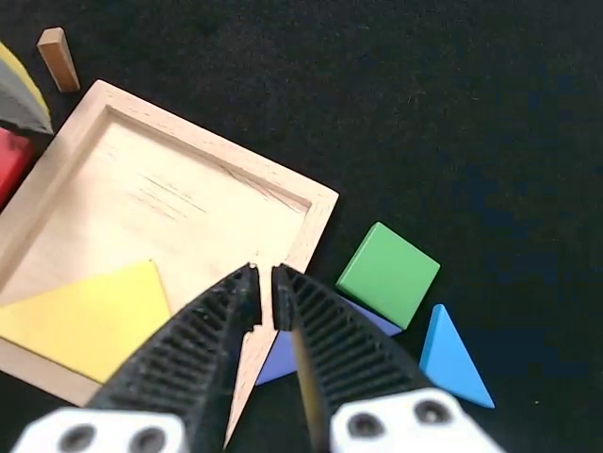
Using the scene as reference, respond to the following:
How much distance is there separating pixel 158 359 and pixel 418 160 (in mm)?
168

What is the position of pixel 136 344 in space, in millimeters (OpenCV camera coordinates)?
(-63, 49, 168)

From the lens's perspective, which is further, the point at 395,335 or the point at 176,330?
the point at 395,335

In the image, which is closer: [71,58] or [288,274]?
[288,274]

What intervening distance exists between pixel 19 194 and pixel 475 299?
20.7 cm

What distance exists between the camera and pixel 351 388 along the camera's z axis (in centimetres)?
8.6

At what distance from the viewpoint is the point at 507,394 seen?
19.4 centimetres

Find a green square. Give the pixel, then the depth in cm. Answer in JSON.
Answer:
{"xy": [388, 274], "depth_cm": 19.1}

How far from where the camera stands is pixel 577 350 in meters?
0.206

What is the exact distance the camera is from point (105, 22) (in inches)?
8.26

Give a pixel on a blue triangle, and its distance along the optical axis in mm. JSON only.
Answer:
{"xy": [452, 359], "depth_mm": 186}

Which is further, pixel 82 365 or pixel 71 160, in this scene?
pixel 71 160

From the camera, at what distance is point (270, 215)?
196mm

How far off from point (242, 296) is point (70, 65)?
0.142 meters

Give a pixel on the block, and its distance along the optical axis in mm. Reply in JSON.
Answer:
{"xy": [59, 58], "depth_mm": 177}

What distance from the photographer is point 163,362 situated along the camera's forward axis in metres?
0.091

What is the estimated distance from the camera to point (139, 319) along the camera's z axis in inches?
6.76

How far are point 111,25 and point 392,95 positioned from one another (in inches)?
5.70

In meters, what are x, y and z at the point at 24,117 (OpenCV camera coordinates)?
(-0.092, -0.035, 0.146)

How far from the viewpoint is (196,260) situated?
0.608 feet
